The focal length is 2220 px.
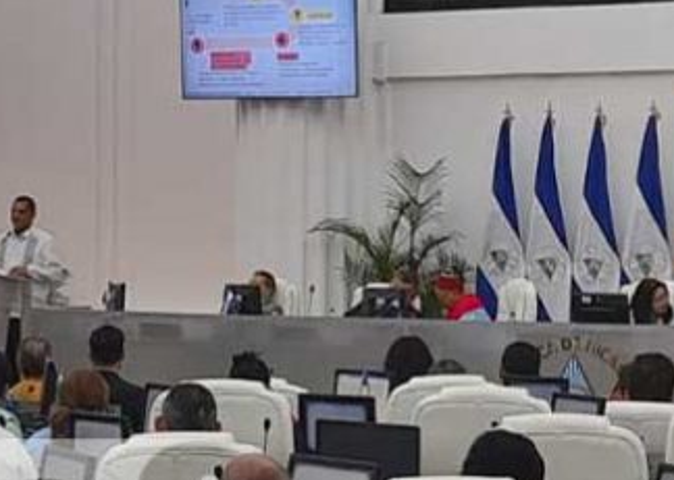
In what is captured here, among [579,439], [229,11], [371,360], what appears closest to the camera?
[579,439]

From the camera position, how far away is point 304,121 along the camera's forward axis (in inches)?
667

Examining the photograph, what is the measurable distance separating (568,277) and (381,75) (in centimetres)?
211

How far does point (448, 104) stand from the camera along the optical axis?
680 inches

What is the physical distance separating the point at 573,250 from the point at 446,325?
3698mm

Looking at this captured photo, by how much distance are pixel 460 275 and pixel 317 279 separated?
3.66 ft

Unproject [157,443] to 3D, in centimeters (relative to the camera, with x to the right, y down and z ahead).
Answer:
(-56, 64, 691)

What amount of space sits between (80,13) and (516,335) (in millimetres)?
7141

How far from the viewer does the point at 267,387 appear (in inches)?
392

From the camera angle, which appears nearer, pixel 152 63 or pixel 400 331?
pixel 400 331

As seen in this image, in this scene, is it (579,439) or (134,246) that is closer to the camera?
(579,439)

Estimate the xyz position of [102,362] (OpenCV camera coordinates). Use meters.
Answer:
(-1.13, 0.59, 10.65)

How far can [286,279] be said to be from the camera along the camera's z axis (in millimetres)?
16998

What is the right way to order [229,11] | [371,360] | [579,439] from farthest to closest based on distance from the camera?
1. [229,11]
2. [371,360]
3. [579,439]

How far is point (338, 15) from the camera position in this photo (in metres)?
16.4

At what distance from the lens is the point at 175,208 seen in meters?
19.1

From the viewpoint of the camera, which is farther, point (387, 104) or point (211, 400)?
point (387, 104)

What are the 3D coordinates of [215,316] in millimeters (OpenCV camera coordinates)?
(-753, 476, 13754)

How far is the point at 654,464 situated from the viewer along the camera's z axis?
28.8ft

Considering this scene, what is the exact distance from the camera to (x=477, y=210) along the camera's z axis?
1723 cm

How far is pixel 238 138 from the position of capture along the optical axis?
1732 centimetres

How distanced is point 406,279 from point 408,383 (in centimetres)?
630

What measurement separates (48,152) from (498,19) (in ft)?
14.4
